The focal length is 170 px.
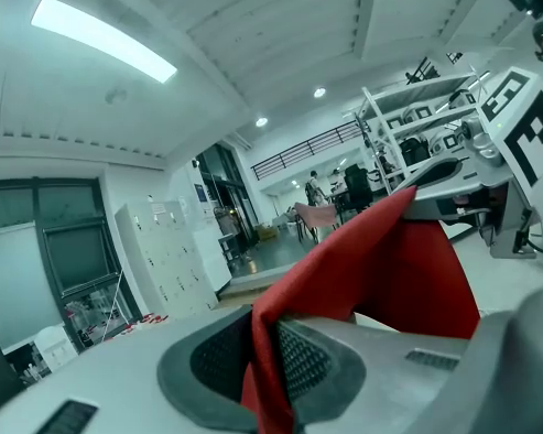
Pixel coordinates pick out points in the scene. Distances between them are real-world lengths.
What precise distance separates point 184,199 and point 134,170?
118.2cm

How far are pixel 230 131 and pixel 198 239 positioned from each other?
75.36 inches

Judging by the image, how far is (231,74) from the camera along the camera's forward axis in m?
1.748

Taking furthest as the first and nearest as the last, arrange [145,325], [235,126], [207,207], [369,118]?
[207,207], [235,126], [369,118], [145,325]

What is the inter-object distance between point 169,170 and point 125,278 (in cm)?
214.7

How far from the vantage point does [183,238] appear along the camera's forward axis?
88.98 inches

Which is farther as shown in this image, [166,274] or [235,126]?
[235,126]

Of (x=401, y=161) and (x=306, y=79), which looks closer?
(x=401, y=161)

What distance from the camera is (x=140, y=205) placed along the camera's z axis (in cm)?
173.8

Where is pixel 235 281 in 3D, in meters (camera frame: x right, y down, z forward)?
(-0.655, 1.186, 2.856)

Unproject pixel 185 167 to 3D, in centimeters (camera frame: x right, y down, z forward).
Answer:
(-202.4, -119.1, 356.2)

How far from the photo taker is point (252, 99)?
7.715ft

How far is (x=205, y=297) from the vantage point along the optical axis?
88.72 inches

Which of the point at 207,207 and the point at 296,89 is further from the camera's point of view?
the point at 207,207

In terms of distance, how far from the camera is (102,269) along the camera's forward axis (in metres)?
1.585

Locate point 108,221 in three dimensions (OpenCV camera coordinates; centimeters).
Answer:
(-233.3, 5.2, 174.5)

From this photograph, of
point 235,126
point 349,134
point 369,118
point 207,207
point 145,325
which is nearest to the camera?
point 145,325

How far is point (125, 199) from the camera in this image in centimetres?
194.4

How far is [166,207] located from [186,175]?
5.479 feet

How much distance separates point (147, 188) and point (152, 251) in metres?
1.349

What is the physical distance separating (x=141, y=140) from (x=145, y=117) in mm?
511

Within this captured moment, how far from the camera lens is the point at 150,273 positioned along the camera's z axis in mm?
1585

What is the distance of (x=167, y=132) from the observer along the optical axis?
2240mm
